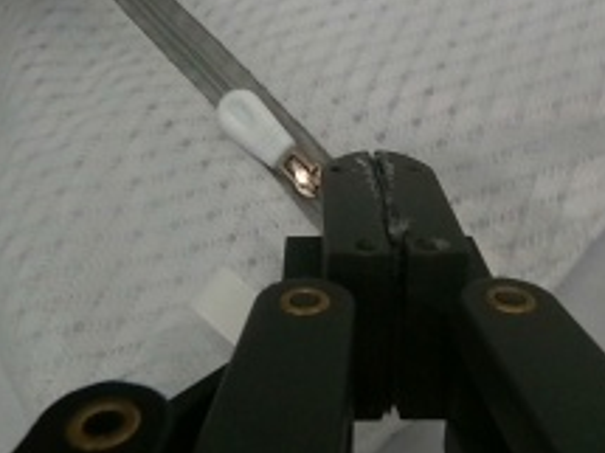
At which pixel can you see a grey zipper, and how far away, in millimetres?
(164, 9), 164 millimetres
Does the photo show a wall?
No.
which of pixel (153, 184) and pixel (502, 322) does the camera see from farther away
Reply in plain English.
Between pixel (153, 184) and pixel (502, 322), the greater distance from the camera belongs to pixel (153, 184).
